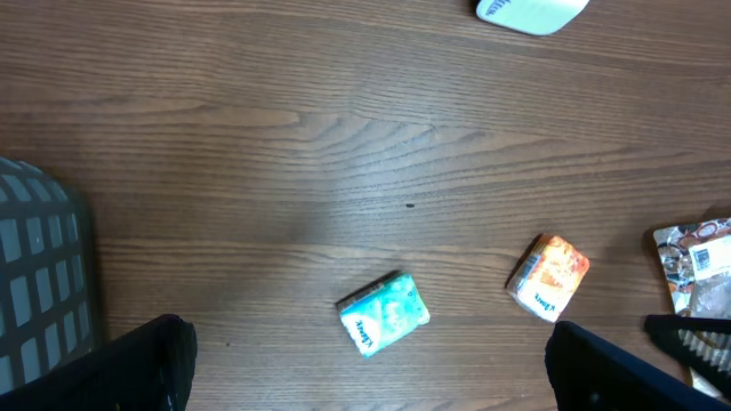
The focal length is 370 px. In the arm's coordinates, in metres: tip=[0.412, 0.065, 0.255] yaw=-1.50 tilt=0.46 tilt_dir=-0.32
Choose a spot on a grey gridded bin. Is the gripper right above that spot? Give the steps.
Grey gridded bin: at (49, 312)
Spot straight below the gripper: (315, 231)
Error right in the image ≈ -0.170 m
Error up in the image ≈ -0.040 m
Image right, in the arm's axes = (cos(yaw), sin(yaw)) = (cos(-1.50), sin(-1.50)) = (0.071, -0.997)
Image up, in the arm's axes = (-sin(yaw), cos(yaw)) = (0.997, 0.071)
Move = error right × image right + error up × image up = -0.170 × (0.071, -0.997) + (-0.040) × (0.997, 0.071) = (-0.052, 0.167) m
Goal = tip + move = (0.412, 0.065) + (-0.052, 0.167) = (0.360, 0.232) m
Length of the move = √((-0.052)² + 0.167²) = 0.175 m
Lined up (within 0.02 m)? 0.175 ≥ 0.02, so no
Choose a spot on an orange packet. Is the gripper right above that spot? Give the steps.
Orange packet: at (544, 283)
Spot straight below the gripper: (315, 231)
Error right in the image ≈ 0.224 m
Error up in the image ≈ -0.051 m
Image right, in the arm's axes = (cos(yaw), sin(yaw)) = (cos(-1.50), sin(-1.50)) = (0.071, -0.997)
Image up, in the arm's axes = (-sin(yaw), cos(yaw)) = (0.997, 0.071)
Move = error right × image right + error up × image up = 0.224 × (0.071, -0.997) + (-0.051) × (0.997, 0.071) = (-0.035, -0.227) m
Goal = tip + move = (0.412, 0.065) + (-0.035, -0.227) = (0.377, -0.162) m
Length of the move = √((-0.035)² + (-0.227)²) = 0.230 m
Lined up (within 0.02 m)? 0.230 ≥ 0.02, so no
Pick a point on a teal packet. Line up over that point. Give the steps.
Teal packet: at (384, 312)
Spot straight below the gripper: (315, 231)
Error right in the image ≈ 0.062 m
Error up in the image ≈ -0.073 m
Image right, in the arm's axes = (cos(yaw), sin(yaw)) = (cos(-1.50), sin(-1.50)) = (0.071, -0.997)
Image up, in the arm's axes = (-sin(yaw), cos(yaw)) = (0.997, 0.071)
Move = error right × image right + error up × image up = 0.062 × (0.071, -0.997) + (-0.073) × (0.997, 0.071) = (-0.068, -0.067) m
Goal = tip + move = (0.412, 0.065) + (-0.068, -0.067) = (0.344, -0.002) m
Length of the move = √((-0.068)² + (-0.067)²) = 0.095 m
Lined up before the move (within 0.02 m)? 0.095 ≥ 0.02, so no
